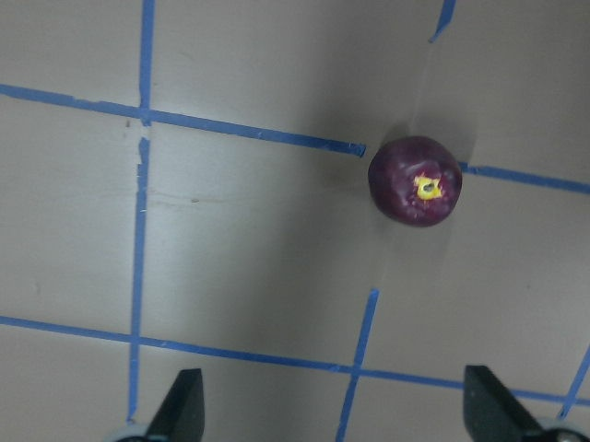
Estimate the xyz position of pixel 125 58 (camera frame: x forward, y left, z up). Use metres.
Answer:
(0.367, 0.147, 0.141)

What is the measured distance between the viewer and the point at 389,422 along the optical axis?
48.7cm

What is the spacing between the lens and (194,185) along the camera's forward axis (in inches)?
15.84

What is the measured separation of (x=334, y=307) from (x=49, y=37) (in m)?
0.36

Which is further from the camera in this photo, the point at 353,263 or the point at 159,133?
the point at 353,263

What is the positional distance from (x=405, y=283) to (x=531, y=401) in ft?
0.69

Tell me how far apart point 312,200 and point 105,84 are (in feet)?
0.69

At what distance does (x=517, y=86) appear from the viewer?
0.37m

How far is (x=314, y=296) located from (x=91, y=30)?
315 mm

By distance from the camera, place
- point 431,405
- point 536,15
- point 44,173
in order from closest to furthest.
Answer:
point 536,15, point 44,173, point 431,405

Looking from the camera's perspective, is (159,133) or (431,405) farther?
(431,405)

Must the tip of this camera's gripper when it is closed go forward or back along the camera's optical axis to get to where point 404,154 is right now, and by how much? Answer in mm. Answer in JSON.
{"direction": "forward", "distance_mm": 170}

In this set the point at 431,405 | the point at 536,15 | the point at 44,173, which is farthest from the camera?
the point at 431,405

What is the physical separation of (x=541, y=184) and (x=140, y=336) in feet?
1.41

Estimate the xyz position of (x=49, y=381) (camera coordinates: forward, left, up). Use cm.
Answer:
(47.6, 27.7, -17.8)

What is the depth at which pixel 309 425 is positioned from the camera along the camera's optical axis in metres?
0.49

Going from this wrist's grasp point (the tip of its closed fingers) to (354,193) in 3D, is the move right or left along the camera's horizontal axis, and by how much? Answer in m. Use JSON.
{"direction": "right", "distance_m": 0.041}

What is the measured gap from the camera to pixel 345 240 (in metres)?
0.42

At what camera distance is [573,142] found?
1.259ft

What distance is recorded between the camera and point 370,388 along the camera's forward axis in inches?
18.59

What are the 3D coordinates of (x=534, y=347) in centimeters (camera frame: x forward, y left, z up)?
(45.3, -25.1, -13.3)

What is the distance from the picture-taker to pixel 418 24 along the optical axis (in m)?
0.35

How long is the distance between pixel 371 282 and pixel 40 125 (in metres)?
0.34

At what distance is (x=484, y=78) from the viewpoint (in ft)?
1.21

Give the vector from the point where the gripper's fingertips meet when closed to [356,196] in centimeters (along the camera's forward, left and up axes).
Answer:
(24.3, -4.3, 8.2)

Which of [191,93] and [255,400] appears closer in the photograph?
[191,93]

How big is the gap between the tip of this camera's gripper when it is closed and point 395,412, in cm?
37.2
